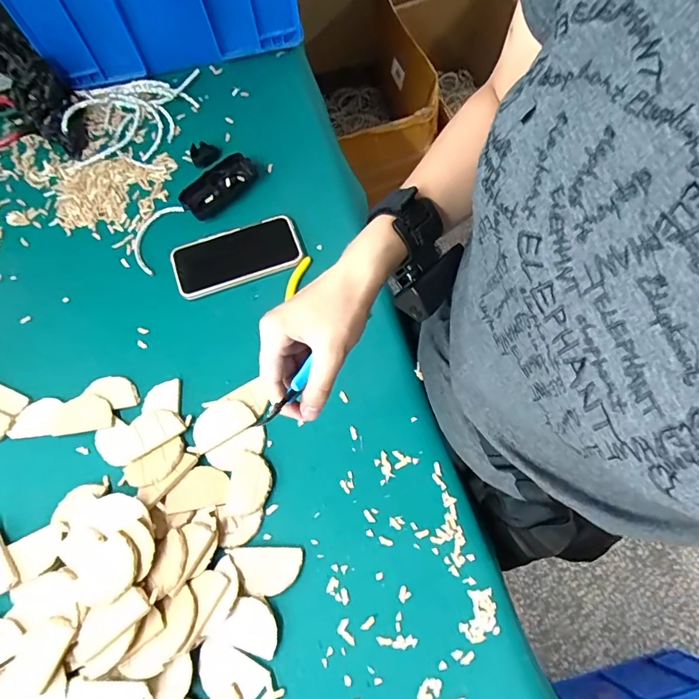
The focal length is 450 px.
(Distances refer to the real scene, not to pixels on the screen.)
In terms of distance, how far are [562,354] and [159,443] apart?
17.63 inches

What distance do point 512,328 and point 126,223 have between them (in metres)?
0.574

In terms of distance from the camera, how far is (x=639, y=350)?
0.171 m

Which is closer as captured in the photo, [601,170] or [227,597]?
[601,170]

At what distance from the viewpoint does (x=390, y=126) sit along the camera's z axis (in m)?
1.017

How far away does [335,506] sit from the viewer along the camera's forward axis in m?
0.484

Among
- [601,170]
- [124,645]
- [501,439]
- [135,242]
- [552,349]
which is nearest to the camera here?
[601,170]

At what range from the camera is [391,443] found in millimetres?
501

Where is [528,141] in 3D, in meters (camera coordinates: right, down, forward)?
(0.080, -0.093, 0.202)

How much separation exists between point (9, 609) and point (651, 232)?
2.037ft

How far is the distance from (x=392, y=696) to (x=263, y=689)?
0.120 m

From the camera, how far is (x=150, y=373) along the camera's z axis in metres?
0.551

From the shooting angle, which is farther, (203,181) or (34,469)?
(203,181)

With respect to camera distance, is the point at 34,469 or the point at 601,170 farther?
the point at 34,469

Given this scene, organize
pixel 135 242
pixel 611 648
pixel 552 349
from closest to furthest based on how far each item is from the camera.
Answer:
pixel 552 349
pixel 135 242
pixel 611 648

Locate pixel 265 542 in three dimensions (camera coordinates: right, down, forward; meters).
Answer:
(-0.088, 0.201, 0.469)

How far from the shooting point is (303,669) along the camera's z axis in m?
0.428

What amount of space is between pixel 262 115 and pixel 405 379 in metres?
0.472

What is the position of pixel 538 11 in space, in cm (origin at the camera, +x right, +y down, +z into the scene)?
(10.4, -18.5, 24.7)

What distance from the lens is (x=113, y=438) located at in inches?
20.20

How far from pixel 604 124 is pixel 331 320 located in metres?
0.187

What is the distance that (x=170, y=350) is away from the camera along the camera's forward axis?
0.564 meters

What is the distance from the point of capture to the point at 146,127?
0.676 meters
